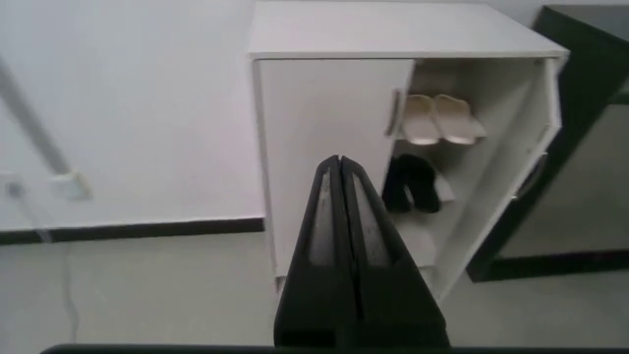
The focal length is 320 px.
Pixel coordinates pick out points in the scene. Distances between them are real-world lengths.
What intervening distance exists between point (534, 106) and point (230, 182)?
0.750m

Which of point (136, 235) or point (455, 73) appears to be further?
point (136, 235)

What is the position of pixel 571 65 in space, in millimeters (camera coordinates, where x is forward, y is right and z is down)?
(627, 506, -228)

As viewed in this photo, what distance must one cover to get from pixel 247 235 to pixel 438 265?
60.8 centimetres

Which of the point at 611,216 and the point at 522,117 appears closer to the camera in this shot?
the point at 522,117

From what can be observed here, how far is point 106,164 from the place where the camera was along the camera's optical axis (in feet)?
2.792

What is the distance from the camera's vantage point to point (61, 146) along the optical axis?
796 mm

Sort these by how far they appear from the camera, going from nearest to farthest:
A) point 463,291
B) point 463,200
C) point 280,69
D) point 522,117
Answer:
point 280,69
point 522,117
point 463,200
point 463,291

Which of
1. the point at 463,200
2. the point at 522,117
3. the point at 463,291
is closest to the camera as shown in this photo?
the point at 522,117

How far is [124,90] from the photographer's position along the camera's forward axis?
717 mm

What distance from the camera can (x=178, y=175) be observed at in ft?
2.955

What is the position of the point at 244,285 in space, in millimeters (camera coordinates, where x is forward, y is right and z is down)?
(967, -213, 316)

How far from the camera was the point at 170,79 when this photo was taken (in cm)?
71.1

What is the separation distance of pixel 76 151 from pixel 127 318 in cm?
47.3

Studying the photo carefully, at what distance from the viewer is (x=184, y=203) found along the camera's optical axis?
979 millimetres

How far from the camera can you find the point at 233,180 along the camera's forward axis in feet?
3.075

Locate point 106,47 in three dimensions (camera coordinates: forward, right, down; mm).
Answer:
(653, -428, -274)

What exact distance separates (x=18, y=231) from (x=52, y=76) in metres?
0.610

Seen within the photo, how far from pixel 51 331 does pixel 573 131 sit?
4.419 ft

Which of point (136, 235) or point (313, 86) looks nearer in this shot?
point (313, 86)

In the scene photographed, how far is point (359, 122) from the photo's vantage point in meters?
0.530

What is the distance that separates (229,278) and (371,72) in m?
0.766

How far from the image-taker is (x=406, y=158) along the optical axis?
878 mm
